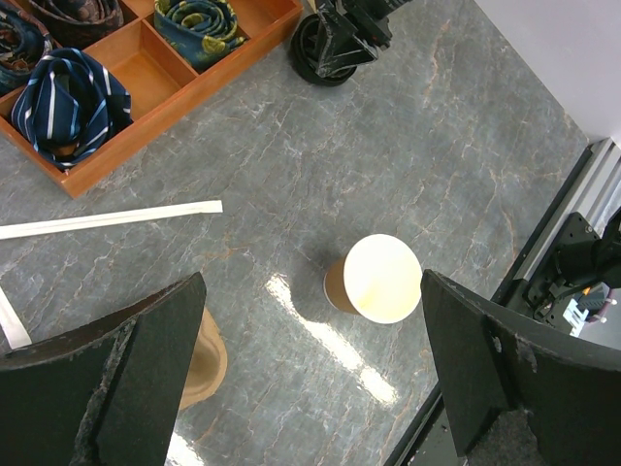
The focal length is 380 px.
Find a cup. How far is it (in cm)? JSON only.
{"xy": [374, 282], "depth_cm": 38.0}
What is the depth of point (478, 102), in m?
0.614
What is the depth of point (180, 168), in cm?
42.4
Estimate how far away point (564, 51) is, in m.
0.655
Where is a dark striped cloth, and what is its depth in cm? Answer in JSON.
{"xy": [74, 106], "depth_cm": 33.3}
